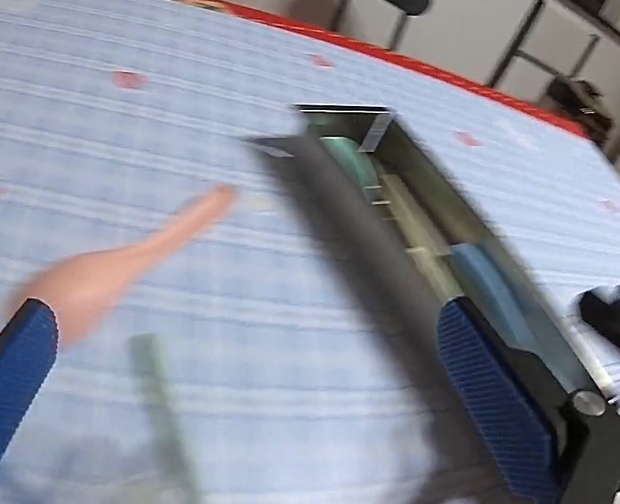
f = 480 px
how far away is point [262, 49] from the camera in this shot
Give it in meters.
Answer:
The photo places point [262, 49] at a depth of 0.451 m.
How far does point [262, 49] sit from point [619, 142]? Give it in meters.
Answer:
The distance of point [619, 142] from point [262, 49] is about 2.135 m.
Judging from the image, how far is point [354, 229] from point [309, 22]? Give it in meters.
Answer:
Straight-line distance, point [354, 229] to point [309, 22]: 1.151 m.
